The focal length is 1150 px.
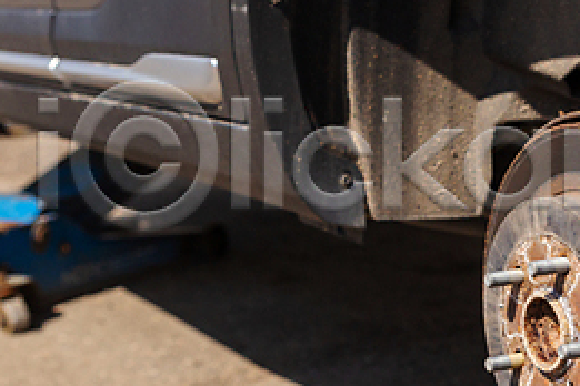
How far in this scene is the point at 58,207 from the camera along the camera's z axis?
3.54 meters

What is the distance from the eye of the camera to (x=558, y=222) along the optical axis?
4.25 ft

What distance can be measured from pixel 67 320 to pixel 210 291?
1.37 ft

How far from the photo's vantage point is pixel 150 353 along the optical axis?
118 inches

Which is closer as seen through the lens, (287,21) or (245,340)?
(287,21)

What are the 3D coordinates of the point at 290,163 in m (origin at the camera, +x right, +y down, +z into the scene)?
(0.00, -0.04, 1.70)

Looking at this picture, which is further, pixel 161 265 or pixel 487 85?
pixel 161 265

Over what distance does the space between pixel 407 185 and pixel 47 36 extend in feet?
2.78

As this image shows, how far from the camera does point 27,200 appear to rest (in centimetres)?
354

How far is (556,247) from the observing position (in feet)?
4.28

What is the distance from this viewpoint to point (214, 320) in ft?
10.5

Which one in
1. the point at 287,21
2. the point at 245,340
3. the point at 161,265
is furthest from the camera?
the point at 161,265

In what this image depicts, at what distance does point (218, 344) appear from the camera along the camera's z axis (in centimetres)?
302

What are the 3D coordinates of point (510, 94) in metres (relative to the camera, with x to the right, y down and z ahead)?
(0.35, -0.16, 1.81)

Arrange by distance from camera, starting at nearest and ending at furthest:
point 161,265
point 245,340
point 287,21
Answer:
1. point 287,21
2. point 245,340
3. point 161,265

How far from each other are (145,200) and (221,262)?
326 millimetres

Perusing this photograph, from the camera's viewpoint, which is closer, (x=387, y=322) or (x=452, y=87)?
(x=452, y=87)

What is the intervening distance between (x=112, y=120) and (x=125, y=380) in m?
0.95

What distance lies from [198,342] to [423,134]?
1.41 m

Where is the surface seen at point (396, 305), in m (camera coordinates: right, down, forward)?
(0.30, 0.31, 3.20)

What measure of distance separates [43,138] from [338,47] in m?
2.19

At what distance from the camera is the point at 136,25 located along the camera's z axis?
6.26ft

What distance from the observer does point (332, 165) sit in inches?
69.0
